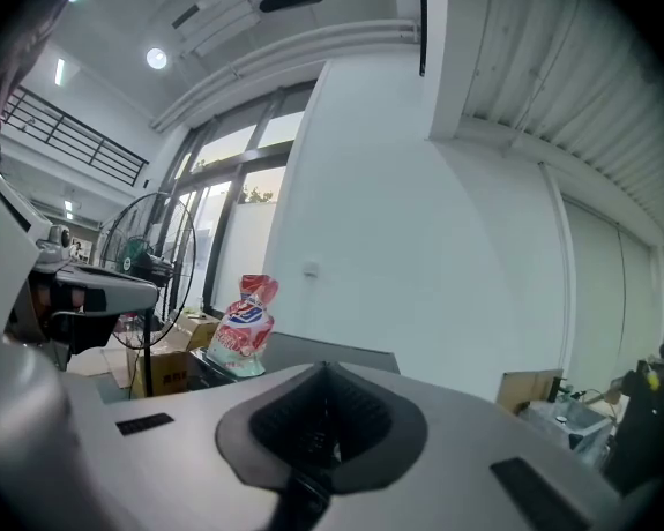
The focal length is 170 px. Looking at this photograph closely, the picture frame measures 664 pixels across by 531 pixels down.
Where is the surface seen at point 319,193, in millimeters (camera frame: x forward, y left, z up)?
(1351, 99, 579)

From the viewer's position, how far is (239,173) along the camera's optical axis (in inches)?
82.80

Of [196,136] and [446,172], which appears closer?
[446,172]

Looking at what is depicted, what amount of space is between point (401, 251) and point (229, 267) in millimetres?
1827

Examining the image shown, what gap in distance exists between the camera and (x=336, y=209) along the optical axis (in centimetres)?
128.7

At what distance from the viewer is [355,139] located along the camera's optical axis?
1.399 m

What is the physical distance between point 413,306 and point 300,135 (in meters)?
1.848

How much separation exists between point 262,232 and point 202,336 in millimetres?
1211

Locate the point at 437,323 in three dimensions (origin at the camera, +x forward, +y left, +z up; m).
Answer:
(0.975, -0.664, -0.358)

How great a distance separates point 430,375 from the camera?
911mm

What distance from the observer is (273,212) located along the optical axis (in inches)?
73.90

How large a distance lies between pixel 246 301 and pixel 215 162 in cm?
299.1

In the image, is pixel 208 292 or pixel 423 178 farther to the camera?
pixel 208 292

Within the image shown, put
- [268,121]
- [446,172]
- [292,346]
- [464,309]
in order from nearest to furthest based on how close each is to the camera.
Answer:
[292,346] → [464,309] → [446,172] → [268,121]

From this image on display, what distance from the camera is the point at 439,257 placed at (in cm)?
105.5

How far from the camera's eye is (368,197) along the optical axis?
49.17 inches

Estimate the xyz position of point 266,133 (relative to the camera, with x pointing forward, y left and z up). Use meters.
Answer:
(2.285, 0.996, 2.070)

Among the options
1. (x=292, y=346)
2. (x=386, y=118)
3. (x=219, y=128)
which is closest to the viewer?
(x=292, y=346)

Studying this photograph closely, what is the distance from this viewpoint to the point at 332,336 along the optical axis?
3.640 feet

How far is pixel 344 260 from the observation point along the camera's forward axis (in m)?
1.195

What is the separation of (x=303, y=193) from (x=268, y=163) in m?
1.170

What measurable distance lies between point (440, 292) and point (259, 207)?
2.018 m

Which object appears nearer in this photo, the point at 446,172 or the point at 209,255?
the point at 446,172
